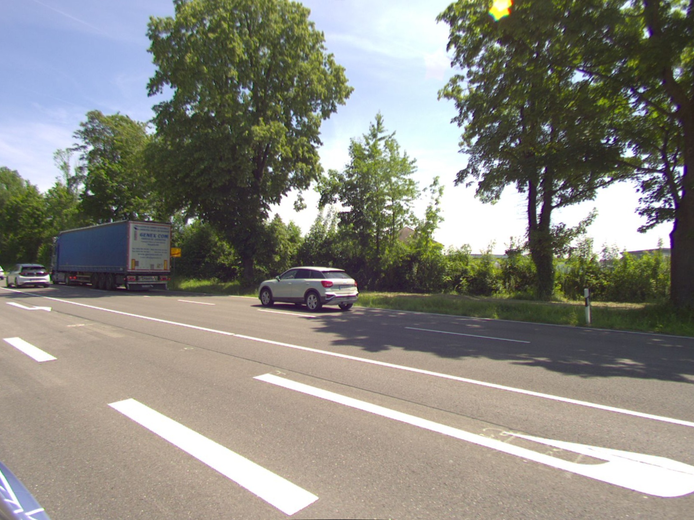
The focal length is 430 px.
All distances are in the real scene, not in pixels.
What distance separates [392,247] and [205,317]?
1422cm

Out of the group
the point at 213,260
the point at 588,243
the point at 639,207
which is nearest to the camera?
the point at 639,207

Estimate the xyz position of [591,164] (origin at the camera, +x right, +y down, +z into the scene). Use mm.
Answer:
(7783, -2973, 13834)

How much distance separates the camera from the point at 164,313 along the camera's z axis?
13880mm

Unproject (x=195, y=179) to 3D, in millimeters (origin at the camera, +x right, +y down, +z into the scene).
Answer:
(-8462, -4390, 24074)

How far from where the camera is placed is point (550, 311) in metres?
15.1

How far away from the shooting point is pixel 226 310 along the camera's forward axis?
1526 cm

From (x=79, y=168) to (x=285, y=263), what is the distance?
56065 mm

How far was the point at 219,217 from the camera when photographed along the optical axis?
27.0 metres

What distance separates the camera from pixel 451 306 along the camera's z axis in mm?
17309

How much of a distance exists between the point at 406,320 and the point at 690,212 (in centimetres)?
904

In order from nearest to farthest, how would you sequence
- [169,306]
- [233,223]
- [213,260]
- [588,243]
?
[169,306], [588,243], [233,223], [213,260]

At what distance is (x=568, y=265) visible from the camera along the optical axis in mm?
24810

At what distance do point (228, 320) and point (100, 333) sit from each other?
10.6ft

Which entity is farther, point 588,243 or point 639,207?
point 588,243

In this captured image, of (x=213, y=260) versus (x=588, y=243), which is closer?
(x=588, y=243)

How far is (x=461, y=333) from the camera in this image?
9.83m

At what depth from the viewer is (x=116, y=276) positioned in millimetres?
25456

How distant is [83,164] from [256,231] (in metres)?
55.2

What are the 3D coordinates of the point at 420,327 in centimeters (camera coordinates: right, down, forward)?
(185, 164, 1087)

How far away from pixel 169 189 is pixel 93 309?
13.6 meters

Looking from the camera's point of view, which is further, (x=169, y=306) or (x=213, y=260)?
(x=213, y=260)

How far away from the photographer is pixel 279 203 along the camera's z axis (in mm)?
26318
